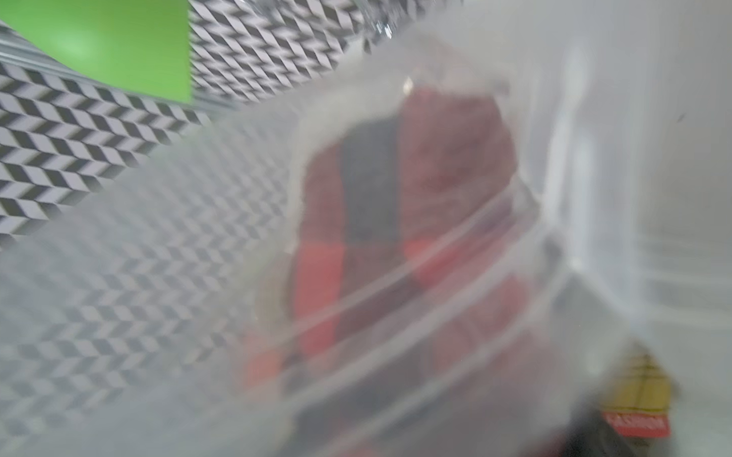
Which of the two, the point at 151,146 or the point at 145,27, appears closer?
the point at 145,27

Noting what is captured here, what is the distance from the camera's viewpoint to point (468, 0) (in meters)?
0.23

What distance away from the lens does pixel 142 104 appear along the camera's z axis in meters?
0.68

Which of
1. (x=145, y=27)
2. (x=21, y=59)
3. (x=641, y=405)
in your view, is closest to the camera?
(x=641, y=405)

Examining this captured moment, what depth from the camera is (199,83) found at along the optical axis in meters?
0.65

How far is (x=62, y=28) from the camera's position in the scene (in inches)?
10.55

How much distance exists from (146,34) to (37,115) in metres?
0.48

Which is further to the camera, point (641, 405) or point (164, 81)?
point (164, 81)

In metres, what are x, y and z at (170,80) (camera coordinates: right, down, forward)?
(-0.156, -0.113, 0.305)

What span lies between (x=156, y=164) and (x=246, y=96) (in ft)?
0.73

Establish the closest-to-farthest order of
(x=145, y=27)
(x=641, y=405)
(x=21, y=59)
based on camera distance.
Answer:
(x=641, y=405)
(x=145, y=27)
(x=21, y=59)

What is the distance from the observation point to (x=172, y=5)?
0.30 m

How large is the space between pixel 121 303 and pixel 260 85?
403 mm

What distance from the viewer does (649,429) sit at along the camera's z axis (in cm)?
10.6

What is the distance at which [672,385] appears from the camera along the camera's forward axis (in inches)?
4.06

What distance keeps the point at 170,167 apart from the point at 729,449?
0.60 metres

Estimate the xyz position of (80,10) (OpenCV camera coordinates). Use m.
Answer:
(-0.193, -0.140, 0.267)

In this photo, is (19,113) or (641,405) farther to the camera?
(19,113)

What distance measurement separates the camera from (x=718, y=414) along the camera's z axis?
0.301 feet

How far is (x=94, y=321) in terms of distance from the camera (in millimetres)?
579

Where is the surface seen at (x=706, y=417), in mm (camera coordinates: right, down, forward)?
(111, 58, 95)

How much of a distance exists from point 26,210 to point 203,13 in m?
0.40

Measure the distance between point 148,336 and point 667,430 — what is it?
0.64m
